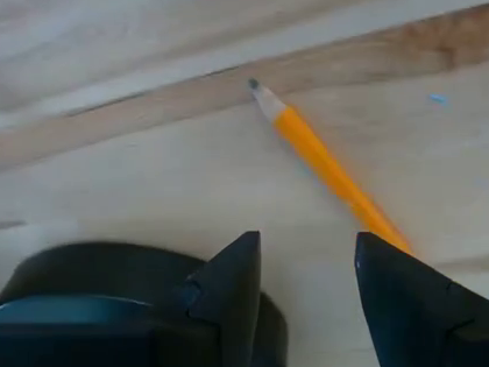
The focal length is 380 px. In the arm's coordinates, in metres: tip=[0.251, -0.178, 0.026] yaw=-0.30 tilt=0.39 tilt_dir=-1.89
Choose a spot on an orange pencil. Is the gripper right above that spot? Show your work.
Orange pencil: at (280, 112)
Going straight down, the gripper lands at: (309, 188)
Gap right in the picture ~ -0.009 m
Gap up in the picture ~ 0.031 m
Picture right, in the arm's axes = (cos(yaw), sin(yaw)) = (cos(-0.30), sin(-0.30)) = (0.955, -0.296)
Picture up, in the arm's axes = (-sin(yaw), cos(yaw)) = (0.296, 0.955)
Move = gap right * picture right + gap up * picture up = -0.009 * (0.955, -0.296) + 0.031 * (0.296, 0.955) = (0.001, 0.032) m
Goal = tip + move = (0.251, -0.178) + (0.001, 0.032) = (0.252, -0.146) m
Distance to move = sqrt(0.001**2 + 0.032**2) = 0.032 m
Lined up (within 0.02 m)? 0.032 >= 0.02, so no
